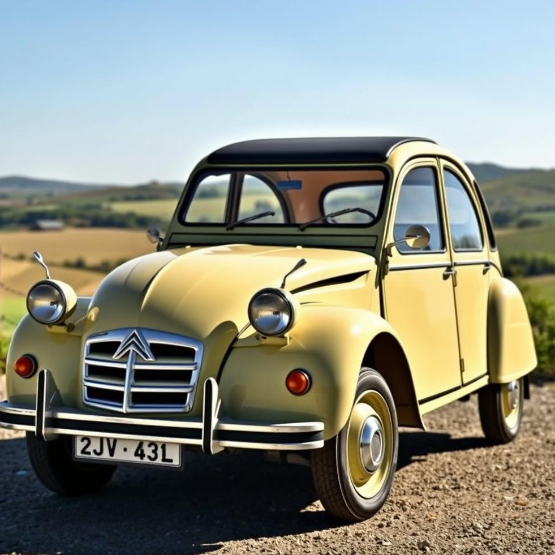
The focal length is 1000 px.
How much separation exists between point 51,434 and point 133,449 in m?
0.51

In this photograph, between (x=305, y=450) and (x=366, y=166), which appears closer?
(x=305, y=450)

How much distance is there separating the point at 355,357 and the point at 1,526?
232cm

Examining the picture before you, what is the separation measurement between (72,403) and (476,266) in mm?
3488

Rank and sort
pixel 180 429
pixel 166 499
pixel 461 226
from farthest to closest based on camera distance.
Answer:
pixel 461 226, pixel 166 499, pixel 180 429

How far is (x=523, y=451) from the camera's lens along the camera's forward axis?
804cm

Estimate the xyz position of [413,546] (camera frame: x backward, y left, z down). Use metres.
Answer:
(-5.30, -0.72, 1.42)

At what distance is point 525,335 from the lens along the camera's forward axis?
8377 millimetres

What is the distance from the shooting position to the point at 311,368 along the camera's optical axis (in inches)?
209

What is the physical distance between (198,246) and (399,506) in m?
2.25

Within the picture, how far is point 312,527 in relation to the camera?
18.5 feet

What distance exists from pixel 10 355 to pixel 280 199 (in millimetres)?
2487

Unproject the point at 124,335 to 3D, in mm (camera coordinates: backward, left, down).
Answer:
(-5560, 854, 324)

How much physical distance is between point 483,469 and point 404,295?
1.65 m

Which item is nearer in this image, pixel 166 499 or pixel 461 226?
pixel 166 499

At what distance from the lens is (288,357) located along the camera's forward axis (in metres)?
5.35

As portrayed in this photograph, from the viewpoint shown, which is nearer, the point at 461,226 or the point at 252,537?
the point at 252,537

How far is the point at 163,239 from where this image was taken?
7301mm

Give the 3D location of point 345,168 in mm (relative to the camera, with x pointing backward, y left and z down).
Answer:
(-6867, -470, -747)

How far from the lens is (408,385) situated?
630 cm

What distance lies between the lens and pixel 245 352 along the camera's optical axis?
5.44 metres

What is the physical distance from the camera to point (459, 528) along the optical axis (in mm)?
5680

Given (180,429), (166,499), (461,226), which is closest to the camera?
(180,429)
